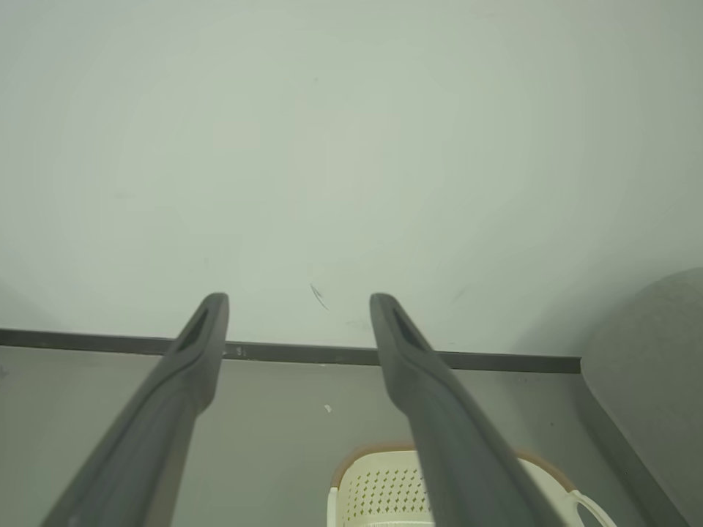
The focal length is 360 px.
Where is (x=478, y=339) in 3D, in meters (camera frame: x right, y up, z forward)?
(0.246, -0.149, 0.737)

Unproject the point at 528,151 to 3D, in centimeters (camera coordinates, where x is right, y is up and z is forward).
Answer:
(25.0, 15.9, 53.4)

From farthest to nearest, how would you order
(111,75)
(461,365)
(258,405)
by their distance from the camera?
(461,365) > (258,405) > (111,75)

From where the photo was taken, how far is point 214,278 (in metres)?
0.621

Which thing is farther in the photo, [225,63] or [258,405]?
[258,405]

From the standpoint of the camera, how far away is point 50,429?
530 mm

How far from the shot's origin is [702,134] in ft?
1.754

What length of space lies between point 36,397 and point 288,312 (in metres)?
0.478

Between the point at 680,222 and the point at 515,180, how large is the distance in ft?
0.970

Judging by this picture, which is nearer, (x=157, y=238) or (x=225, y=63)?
(x=225, y=63)

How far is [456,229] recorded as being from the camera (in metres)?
0.597

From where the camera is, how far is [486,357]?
0.764 metres

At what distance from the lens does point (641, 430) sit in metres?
0.521

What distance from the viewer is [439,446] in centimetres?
6.7

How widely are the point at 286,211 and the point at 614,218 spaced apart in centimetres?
51.4

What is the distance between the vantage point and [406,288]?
656 millimetres

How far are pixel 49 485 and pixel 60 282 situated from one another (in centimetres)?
34.0

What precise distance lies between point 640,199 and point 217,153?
643mm

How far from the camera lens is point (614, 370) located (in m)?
0.577

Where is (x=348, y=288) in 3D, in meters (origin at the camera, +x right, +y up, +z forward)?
(-0.004, -0.044, 0.650)

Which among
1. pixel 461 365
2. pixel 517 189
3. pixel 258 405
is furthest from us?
pixel 461 365

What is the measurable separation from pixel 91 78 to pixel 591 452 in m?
0.965

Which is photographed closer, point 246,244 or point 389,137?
point 389,137
